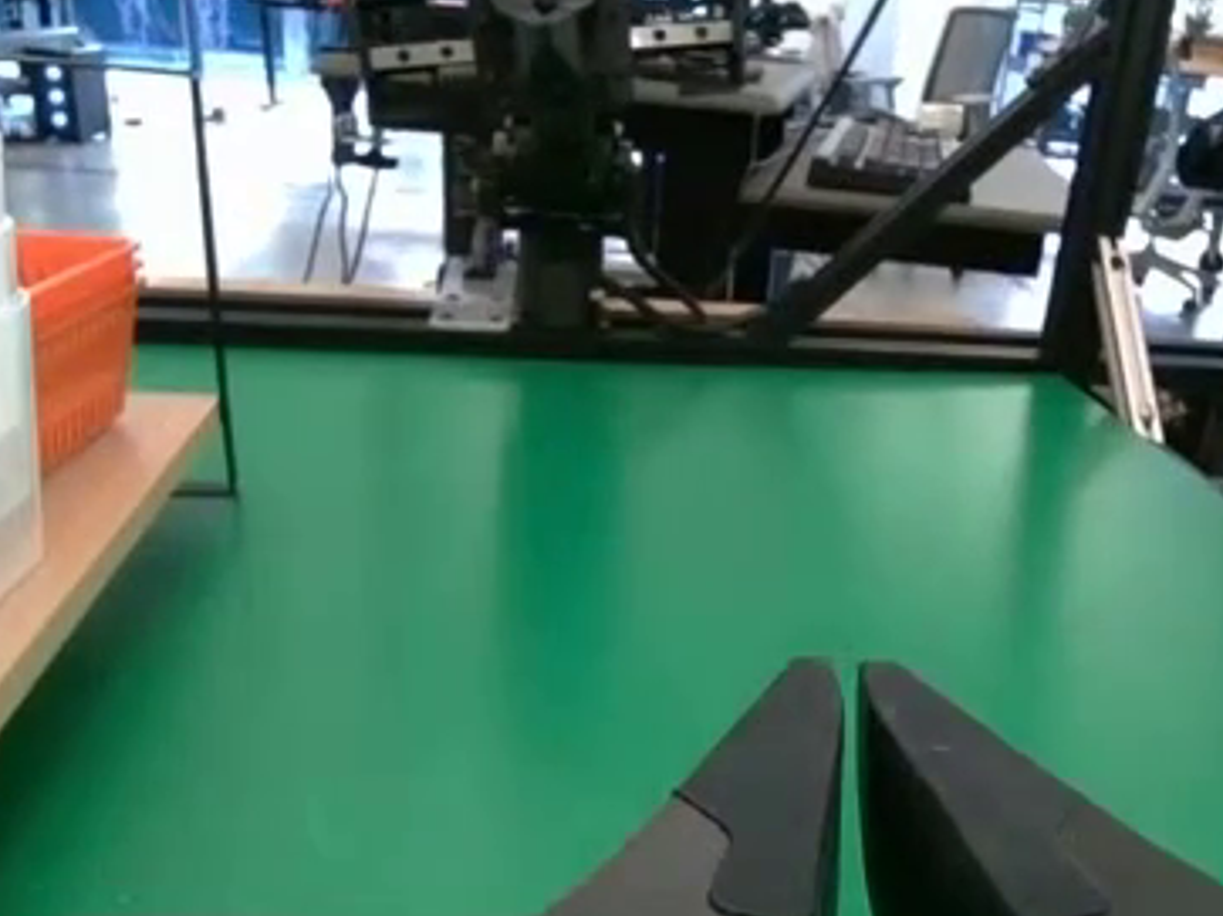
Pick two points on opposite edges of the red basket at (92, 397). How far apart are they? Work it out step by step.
Real span ≈ 8.6 cm
Edges: (77, 234), (77, 451)
Span in pixels = 451 - 234 = 217 px
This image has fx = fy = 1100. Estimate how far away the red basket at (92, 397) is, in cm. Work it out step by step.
Depth = focal length · real span / span in pixels = 1100 · 8.6 / 217 = 43.6 cm
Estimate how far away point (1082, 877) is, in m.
0.064
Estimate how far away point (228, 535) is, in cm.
46.2
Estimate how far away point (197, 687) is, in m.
0.364
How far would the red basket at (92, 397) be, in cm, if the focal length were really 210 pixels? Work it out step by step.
Depth = focal length · real span / span in pixels = 210 · 8.6 / 217 = 8.3 cm
